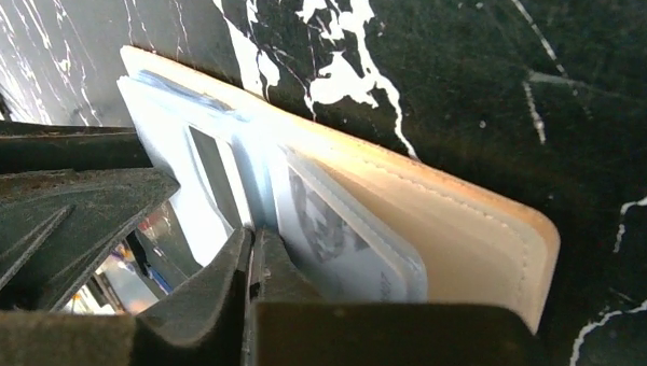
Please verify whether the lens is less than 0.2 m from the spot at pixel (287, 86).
yes

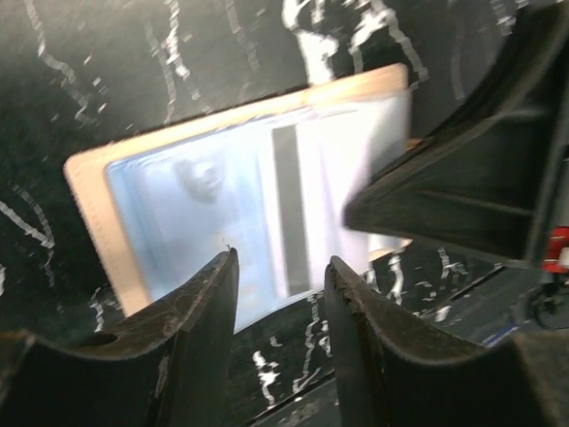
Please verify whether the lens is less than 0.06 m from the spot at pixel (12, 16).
no

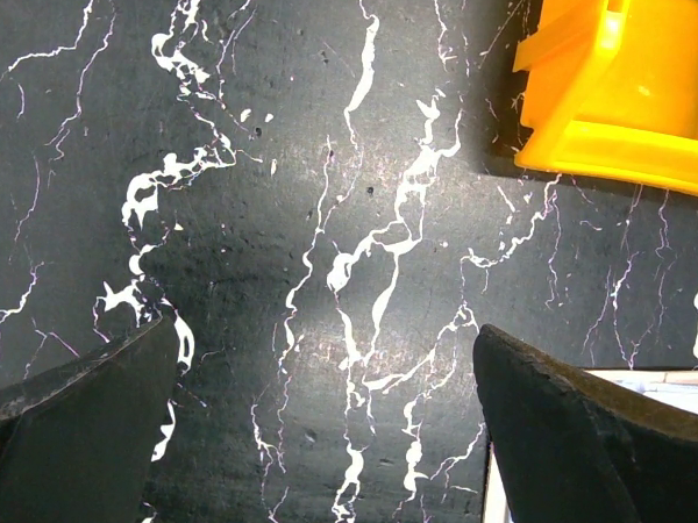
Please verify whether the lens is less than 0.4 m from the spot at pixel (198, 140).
yes

